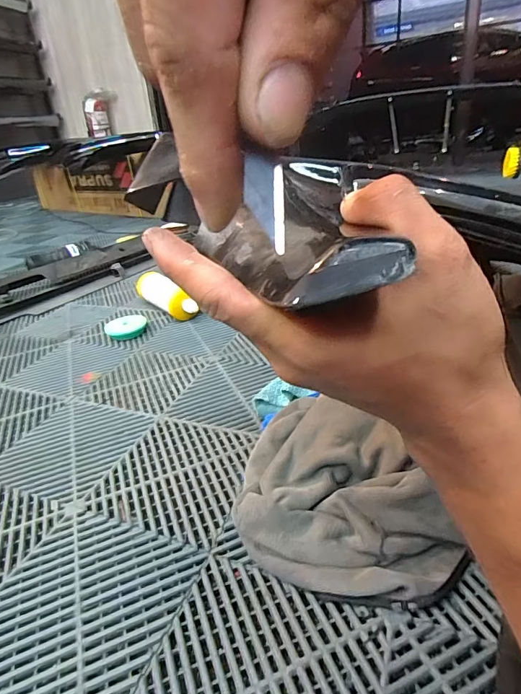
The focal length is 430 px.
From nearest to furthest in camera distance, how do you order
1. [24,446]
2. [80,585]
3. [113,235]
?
[80,585], [24,446], [113,235]

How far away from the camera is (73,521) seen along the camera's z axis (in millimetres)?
550

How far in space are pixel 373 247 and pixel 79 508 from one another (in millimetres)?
566

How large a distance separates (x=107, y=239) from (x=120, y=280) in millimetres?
594

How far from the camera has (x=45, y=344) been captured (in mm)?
1010

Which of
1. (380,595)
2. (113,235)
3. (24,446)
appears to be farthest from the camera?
(113,235)

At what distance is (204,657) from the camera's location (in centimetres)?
41.3

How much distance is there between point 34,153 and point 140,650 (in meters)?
2.34

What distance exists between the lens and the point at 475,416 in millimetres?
169

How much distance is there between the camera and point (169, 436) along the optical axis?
0.69 metres

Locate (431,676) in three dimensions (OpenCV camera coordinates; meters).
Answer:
(0.141, 0.271, 0.379)

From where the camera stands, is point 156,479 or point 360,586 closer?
point 360,586

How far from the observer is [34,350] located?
98.5 cm

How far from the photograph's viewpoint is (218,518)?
541mm

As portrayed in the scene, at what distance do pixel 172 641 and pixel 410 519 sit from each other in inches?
10.34

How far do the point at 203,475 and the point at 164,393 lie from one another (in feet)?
0.74

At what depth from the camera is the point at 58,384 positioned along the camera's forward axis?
0.85 meters

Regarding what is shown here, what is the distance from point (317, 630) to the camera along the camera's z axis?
419 millimetres

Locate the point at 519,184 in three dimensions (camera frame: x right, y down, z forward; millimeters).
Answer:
(824, -520, 1361)

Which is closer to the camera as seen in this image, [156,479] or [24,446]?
[156,479]

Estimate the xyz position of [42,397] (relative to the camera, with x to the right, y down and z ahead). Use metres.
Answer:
(-0.409, 0.093, 0.810)

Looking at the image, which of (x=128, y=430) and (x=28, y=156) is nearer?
(x=128, y=430)

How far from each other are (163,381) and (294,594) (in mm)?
473
